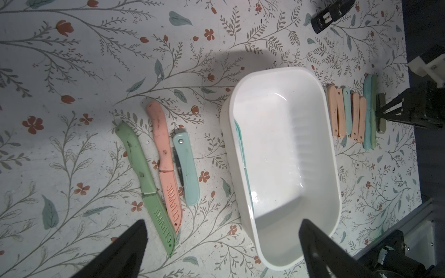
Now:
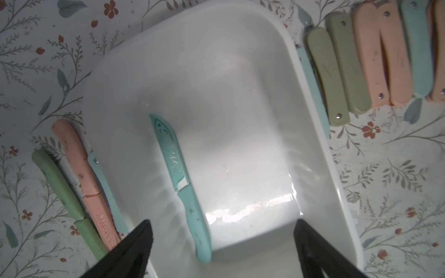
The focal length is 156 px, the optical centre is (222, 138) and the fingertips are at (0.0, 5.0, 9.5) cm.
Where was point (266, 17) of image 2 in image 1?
[318, 84]
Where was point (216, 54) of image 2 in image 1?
[271, 88]
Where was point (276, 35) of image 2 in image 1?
[319, 94]
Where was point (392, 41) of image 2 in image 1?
[340, 106]
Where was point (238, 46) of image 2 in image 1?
[286, 88]
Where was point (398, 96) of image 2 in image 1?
[341, 132]
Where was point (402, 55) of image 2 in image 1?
[343, 113]
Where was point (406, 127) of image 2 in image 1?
[341, 149]
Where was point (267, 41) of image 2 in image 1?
[310, 94]
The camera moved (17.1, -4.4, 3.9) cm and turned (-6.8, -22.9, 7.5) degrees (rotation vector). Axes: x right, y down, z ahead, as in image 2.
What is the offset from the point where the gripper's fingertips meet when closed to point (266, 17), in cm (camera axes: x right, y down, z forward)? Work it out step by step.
In image 1: (318, 84)
Lens distortion: small
Without the rotation = (318, 84) rotated by (6.8, 22.9, -7.5) degrees = (439, 5)
Disparity in x = 439 - 266 = 173 px
Pixels from centre = 439 - 222 = 217 px
Depth = (focal length × move right - pixels from centre × move ahead) / disparity = (156 × 17.1 - 217 × 3.9) / 173 = (2667.6 - 846.3) / 173 = 1821.3 / 173 = 10.5 cm
Right of the camera ≈ 3.0 cm
Down from the camera ≈ -7.7 cm
Offset = (right, down, depth) - fingertips = (3.0, -7.7, 10.5) - (0.0, 5.0, 9.5) = (3.0, -12.7, 1.0) cm
Between the fingers? no
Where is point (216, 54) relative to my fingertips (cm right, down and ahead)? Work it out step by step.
In image 1: (271, 88)
Lens distortion: small
Without the rotation = (271, 88) rotated by (6.8, 22.9, -7.5) degrees = (349, 38)
Disparity in x = 349 - 216 = 133 px
Pixels from centre = 349 - 222 = 127 px
Depth = (focal length × move right - pixels from centre × move ahead) / disparity = (156 × 17.1 - 127 × 3.9) / 133 = (2667.6 - 495.3) / 133 = 2172.3 / 133 = 16.3 cm
Right of the camera ≈ -0.6 cm
Down from the camera ≈ -8.2 cm
Offset = (right, down, depth) - fingertips = (-0.6, -8.2, 16.3) - (0.0, 5.0, 9.5) = (-0.6, -13.2, 6.8) cm
Between the fingers? no
